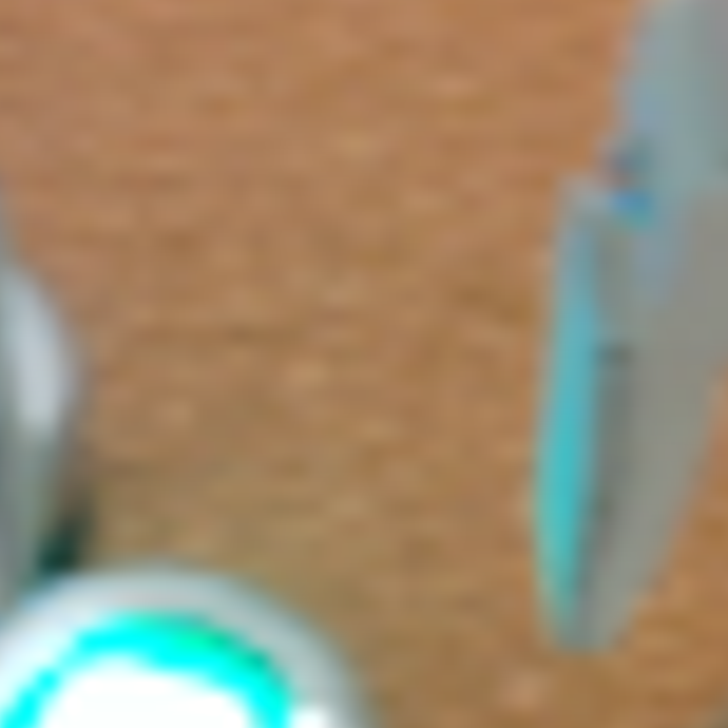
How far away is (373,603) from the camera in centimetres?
33.3

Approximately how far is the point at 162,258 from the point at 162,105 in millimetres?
37

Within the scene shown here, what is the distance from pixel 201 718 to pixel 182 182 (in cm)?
13.6

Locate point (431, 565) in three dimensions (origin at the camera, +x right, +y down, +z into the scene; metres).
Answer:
(0.011, 0.034, 0.338)

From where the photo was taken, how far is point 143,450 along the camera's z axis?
0.35 metres

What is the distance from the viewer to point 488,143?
1.293 ft

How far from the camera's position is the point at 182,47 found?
0.40m

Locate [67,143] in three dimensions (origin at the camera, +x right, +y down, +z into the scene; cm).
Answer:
(-5.6, -4.2, 38.6)

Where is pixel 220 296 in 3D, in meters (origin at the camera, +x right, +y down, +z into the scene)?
(-0.026, -0.012, 0.368)

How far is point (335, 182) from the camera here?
0.39 metres

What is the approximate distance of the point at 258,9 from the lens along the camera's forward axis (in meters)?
0.41

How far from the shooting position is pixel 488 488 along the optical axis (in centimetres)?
34.8

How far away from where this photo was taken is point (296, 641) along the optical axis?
290mm

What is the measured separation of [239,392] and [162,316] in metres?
0.02

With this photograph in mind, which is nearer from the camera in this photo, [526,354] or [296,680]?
[296,680]

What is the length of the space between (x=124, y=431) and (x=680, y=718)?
107mm

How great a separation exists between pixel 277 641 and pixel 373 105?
14.2 cm

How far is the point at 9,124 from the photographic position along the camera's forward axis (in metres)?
0.39

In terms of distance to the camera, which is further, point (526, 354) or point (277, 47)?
point (277, 47)

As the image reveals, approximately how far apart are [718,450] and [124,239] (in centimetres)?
11.5

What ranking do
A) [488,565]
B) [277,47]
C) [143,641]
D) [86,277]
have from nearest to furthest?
[143,641]
[488,565]
[86,277]
[277,47]

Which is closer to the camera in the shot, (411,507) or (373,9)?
(411,507)

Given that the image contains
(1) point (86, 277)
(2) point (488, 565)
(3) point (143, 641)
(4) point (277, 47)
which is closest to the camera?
(3) point (143, 641)
